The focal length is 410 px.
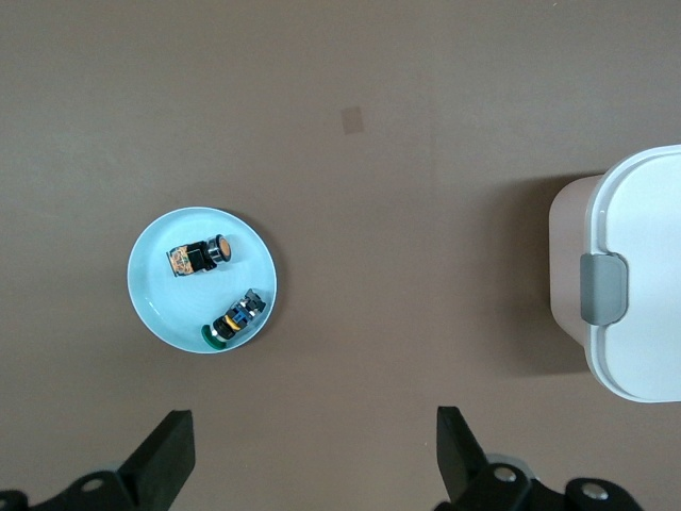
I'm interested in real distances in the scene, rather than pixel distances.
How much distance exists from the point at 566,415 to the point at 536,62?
0.453 meters

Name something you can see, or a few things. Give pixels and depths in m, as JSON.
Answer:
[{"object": "orange switch", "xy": [203, 256], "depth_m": 0.492}, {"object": "green cap", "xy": [235, 318], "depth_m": 0.496}, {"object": "light blue plate", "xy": [149, 302], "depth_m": 0.530}, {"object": "white lidded box", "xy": [638, 289], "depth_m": 0.364}]

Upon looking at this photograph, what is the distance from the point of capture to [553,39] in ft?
1.565

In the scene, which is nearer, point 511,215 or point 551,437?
point 511,215

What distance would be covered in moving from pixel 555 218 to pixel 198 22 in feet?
1.555

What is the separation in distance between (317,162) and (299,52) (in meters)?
0.128

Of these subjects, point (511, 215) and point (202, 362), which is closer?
point (511, 215)

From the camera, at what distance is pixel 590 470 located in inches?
22.12

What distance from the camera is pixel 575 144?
495 mm

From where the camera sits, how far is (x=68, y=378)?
55.2 centimetres

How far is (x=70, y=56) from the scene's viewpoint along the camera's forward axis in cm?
48.8

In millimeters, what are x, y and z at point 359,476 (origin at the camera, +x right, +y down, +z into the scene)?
(21, 300, 568)

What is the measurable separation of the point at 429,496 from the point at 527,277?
0.332 metres

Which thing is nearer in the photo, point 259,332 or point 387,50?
point 387,50

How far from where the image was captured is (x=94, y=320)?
0.539 meters

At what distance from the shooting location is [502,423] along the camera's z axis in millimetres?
553

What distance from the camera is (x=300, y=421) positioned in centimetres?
55.6

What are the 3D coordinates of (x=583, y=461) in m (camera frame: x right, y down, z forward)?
(0.329, 0.276, 0.560)
